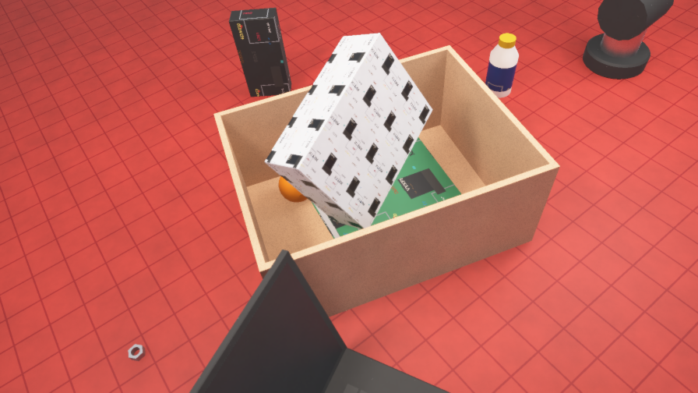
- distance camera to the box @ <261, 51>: 0.948 m
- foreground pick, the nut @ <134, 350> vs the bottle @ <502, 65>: the nut
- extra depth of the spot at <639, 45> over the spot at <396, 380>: 0.337 m
